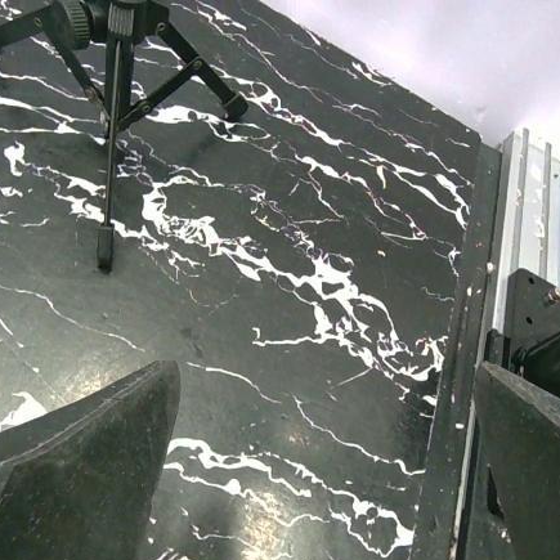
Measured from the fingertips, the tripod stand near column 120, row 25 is 7.8 in away.
